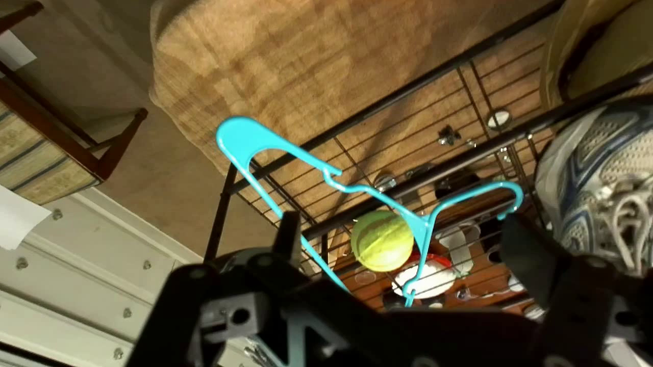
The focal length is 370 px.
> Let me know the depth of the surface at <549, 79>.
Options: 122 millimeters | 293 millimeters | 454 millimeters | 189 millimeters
454 millimeters
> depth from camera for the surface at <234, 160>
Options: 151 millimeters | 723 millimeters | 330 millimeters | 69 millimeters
330 millimeters
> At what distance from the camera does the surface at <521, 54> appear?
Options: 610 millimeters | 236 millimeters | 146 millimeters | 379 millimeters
610 millimeters
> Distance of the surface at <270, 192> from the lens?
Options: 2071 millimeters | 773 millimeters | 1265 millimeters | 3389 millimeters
773 millimeters
